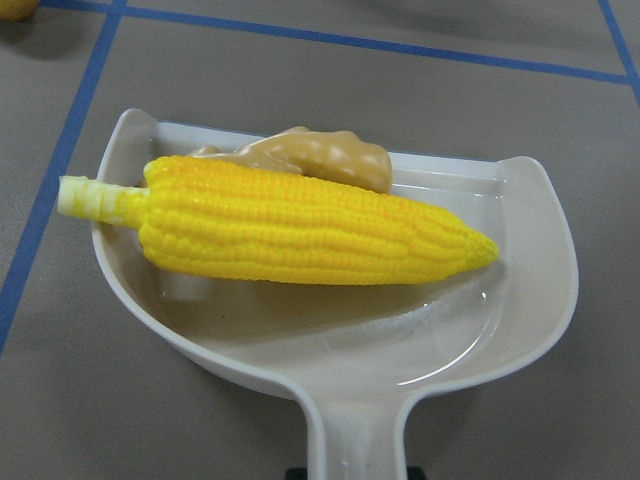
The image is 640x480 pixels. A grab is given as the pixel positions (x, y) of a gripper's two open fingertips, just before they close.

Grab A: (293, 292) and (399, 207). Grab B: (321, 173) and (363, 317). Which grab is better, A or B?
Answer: B

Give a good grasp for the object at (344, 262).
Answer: [[289, 169], [318, 318]]

